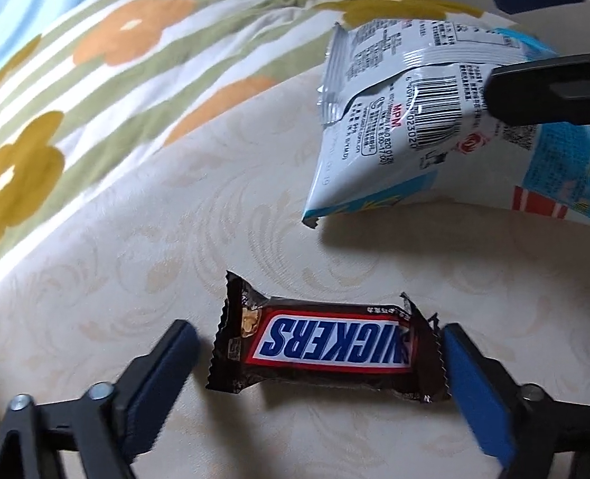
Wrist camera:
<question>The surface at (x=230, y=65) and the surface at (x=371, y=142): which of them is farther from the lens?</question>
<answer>The surface at (x=230, y=65)</answer>
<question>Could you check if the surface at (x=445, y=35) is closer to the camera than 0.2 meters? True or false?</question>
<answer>True</answer>
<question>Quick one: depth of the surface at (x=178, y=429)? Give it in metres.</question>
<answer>0.103 meters</answer>
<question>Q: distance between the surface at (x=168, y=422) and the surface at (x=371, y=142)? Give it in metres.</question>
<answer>0.127 meters</answer>
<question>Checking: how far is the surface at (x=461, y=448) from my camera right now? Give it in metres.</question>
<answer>0.092 meters</answer>
